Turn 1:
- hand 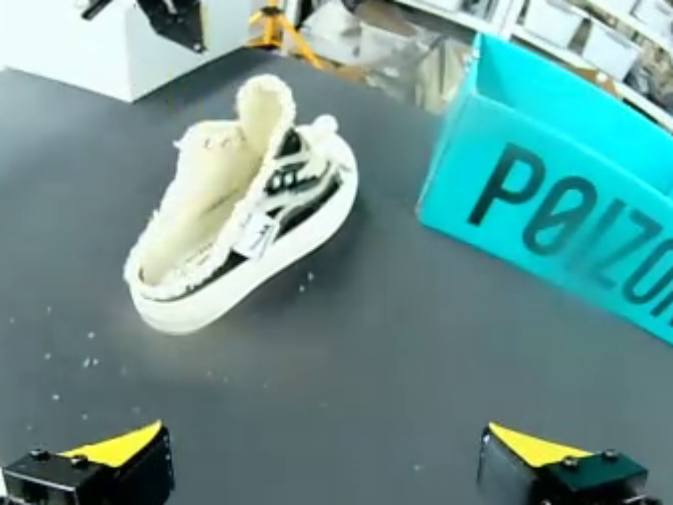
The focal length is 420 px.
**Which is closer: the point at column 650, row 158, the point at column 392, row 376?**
The point at column 392, row 376.

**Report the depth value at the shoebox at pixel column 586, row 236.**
36.9 centimetres.

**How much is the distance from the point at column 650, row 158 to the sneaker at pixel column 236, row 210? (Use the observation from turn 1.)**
61.9 centimetres.

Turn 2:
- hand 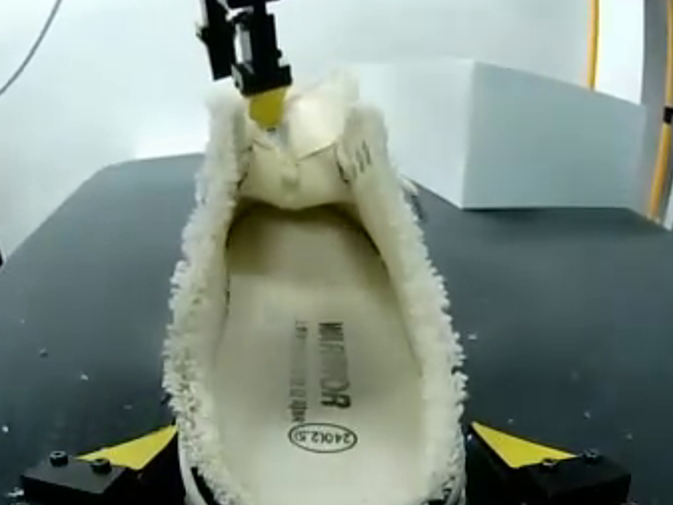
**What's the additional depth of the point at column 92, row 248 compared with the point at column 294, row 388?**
16.6 centimetres.

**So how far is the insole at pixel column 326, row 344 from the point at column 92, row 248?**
23.4 centimetres.

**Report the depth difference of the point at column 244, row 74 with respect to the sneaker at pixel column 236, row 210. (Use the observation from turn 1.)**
32.1 centimetres.

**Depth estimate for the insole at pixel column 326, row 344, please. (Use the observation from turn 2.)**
14.1 centimetres.

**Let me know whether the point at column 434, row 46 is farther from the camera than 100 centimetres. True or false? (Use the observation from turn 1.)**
True.

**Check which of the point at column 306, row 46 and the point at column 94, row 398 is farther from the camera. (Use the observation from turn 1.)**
The point at column 306, row 46.

